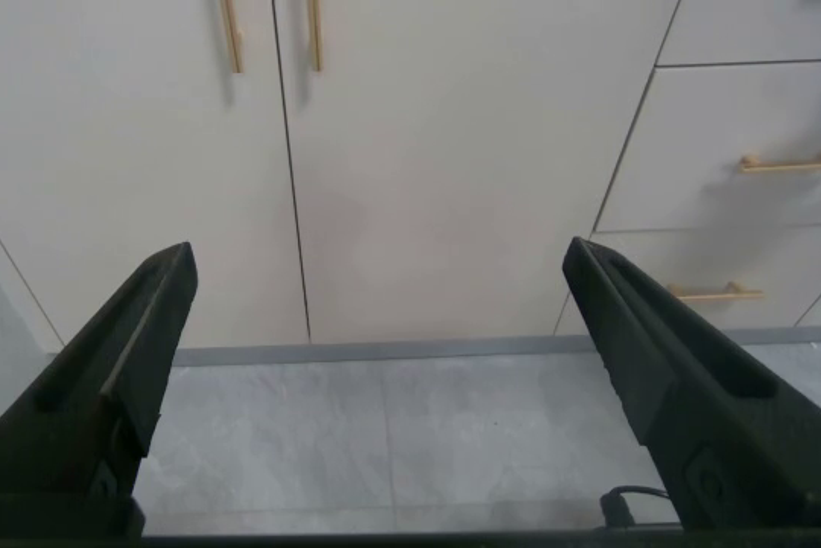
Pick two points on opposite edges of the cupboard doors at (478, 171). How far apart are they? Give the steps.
Physical size ~ 41.5 cm
Edge pixels: (294, 171), (611, 171)
Size in pixels = 611 - 294 = 317 px
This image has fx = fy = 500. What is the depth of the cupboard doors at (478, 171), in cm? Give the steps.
Depth = focal length * physical size / size in pixels = 500 * 41.5 / 317 = 65.5 cm
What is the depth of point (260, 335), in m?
0.83
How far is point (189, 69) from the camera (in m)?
0.53
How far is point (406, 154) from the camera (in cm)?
61.5
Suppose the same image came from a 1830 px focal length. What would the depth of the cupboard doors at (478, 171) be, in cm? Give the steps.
Depth = focal length * physical size / size in pixels = 1830 * 41.5 / 317 = 239.6 cm
